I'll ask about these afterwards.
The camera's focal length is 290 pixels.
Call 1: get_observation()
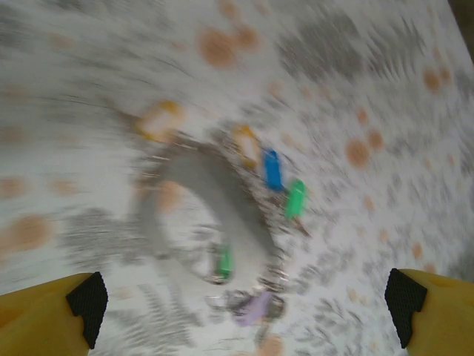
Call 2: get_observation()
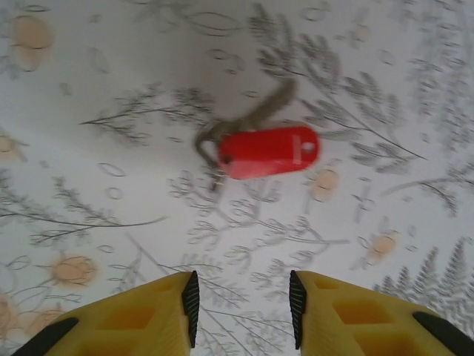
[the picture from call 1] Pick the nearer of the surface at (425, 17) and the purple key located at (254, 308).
The purple key located at (254, 308)
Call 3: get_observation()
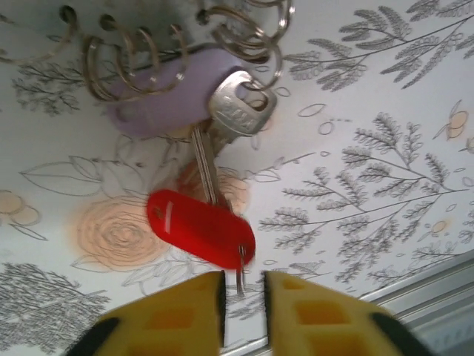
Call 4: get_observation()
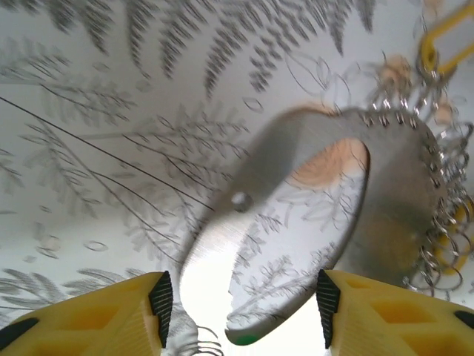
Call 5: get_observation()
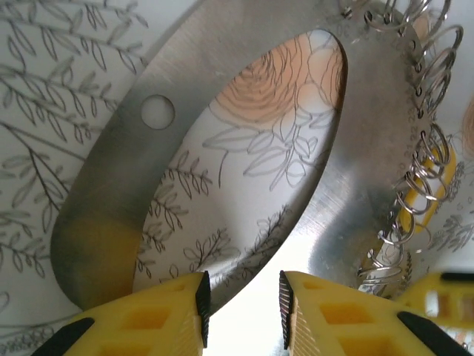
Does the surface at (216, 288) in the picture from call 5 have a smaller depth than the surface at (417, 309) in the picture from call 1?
Nope
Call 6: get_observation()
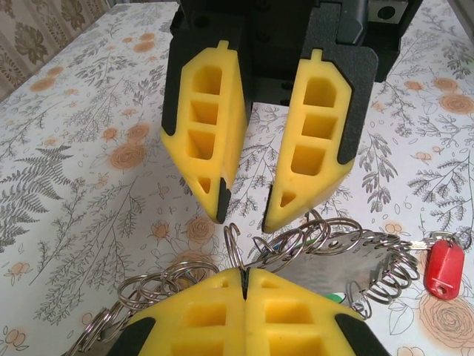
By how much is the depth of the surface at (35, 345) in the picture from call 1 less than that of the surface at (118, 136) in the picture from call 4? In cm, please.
5.0 centimeters
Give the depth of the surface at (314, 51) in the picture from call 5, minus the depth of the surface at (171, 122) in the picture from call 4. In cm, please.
-2.2 centimeters
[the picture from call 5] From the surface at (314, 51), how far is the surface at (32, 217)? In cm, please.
Roughly 9.8 centimeters
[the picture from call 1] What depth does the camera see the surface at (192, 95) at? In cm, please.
Roughly 30.3 centimeters
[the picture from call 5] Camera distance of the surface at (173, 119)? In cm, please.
Roughly 8.2 centimeters
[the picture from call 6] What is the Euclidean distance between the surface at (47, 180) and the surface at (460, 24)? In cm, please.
Roughly 64.3 centimeters
